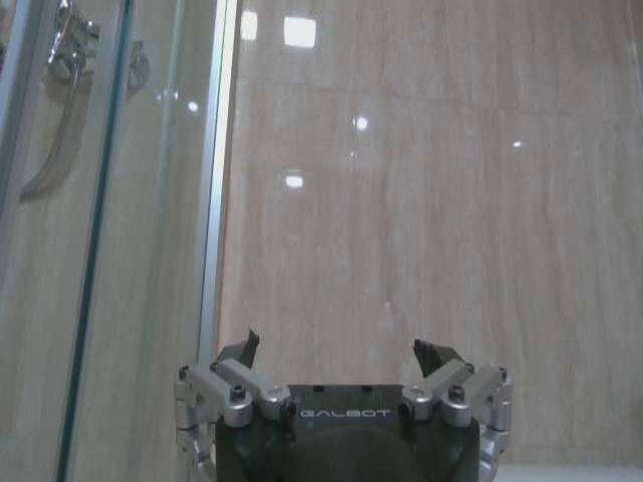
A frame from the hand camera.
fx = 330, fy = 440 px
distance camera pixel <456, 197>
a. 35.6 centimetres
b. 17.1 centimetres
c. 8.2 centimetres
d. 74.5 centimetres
d
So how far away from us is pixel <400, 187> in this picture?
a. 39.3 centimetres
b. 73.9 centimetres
b
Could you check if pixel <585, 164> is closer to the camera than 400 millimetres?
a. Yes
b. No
b
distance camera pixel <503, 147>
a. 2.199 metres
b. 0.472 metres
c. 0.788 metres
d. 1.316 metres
c
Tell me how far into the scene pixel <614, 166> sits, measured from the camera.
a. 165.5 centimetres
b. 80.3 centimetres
b
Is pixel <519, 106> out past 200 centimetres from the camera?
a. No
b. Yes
a
